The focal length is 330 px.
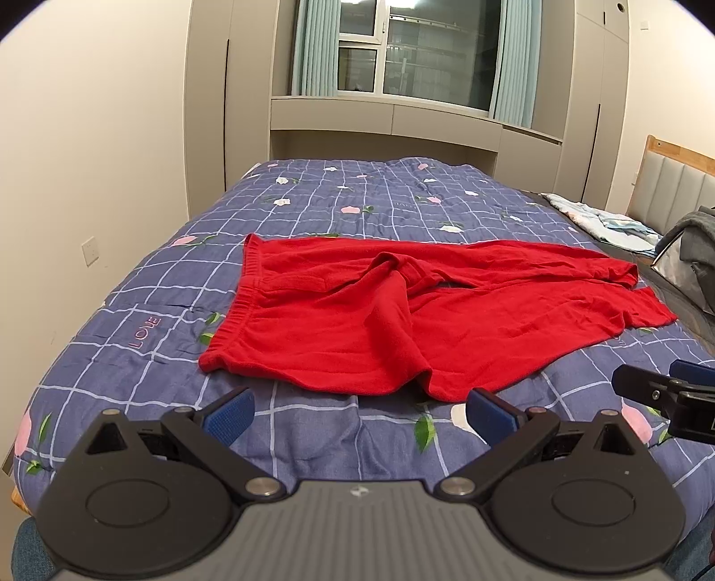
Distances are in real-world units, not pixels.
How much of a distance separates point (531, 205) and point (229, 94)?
5.476 ft

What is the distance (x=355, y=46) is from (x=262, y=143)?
1103mm

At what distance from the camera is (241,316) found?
1.067ft

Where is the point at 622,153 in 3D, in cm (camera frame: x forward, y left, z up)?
(162.5, -186.8, 111.2)

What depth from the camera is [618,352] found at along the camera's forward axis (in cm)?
31.9

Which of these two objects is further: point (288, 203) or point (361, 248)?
point (288, 203)

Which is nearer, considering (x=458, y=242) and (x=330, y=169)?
(x=458, y=242)

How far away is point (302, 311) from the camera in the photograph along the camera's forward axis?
34.9cm

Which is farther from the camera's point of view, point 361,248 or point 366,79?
point 366,79

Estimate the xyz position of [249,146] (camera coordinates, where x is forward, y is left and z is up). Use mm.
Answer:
(1670, 651, 938)

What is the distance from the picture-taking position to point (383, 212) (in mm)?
712

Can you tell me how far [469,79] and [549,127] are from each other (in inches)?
32.38

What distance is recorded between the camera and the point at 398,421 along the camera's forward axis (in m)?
0.239

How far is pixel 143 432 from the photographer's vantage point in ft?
0.254

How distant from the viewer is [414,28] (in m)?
1.863

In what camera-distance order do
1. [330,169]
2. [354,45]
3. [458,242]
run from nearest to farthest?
1. [458,242]
2. [330,169]
3. [354,45]

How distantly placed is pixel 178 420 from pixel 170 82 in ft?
6.532

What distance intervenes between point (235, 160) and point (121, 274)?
944 millimetres

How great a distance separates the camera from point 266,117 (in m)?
1.587

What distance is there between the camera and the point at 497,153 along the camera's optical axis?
1.740m

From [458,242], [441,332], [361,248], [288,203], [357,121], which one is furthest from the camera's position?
[357,121]

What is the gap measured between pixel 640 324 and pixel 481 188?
0.817m

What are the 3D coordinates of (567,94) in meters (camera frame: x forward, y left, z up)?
(1.509, -1.344, 1.398)
